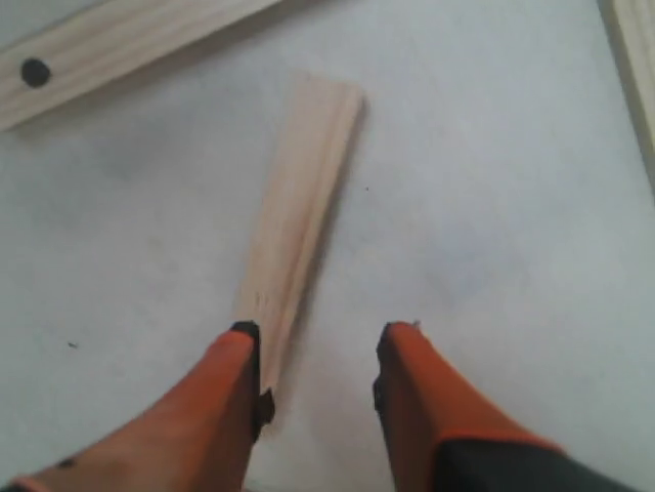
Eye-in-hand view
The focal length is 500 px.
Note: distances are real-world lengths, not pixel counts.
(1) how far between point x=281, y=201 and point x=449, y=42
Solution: 0.062 m
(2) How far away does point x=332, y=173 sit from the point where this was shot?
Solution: 0.142 m
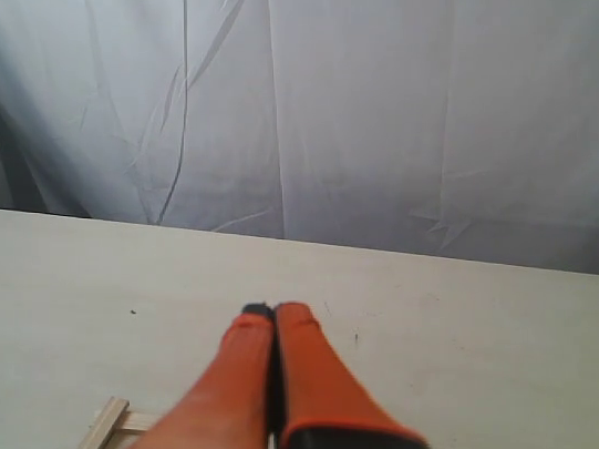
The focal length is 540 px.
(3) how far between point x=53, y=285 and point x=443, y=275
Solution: 0.499 m
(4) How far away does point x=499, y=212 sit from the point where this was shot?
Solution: 0.796 m
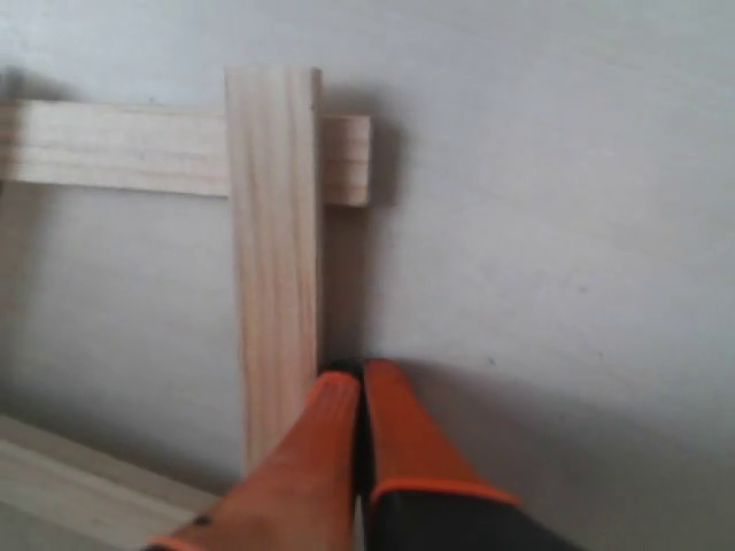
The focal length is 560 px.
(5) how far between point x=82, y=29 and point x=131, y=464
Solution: 0.101 m
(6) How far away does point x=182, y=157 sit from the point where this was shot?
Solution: 0.114 m
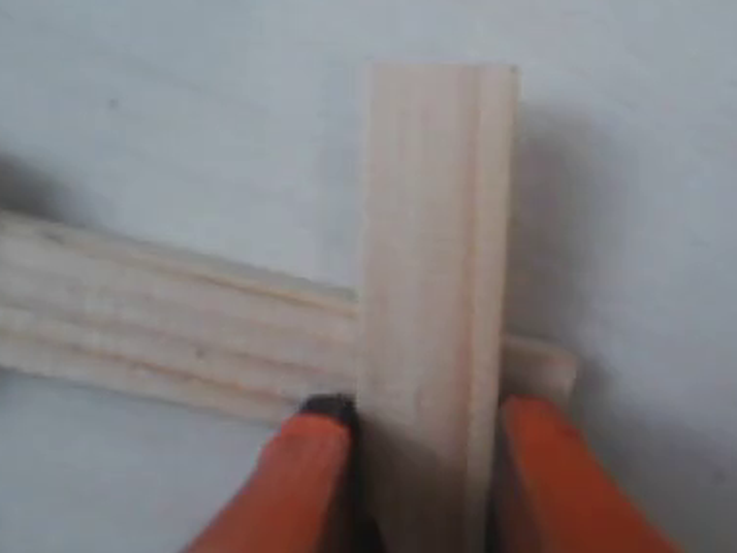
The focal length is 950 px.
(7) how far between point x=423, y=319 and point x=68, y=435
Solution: 0.052 m
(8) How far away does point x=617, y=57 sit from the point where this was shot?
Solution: 0.128 m
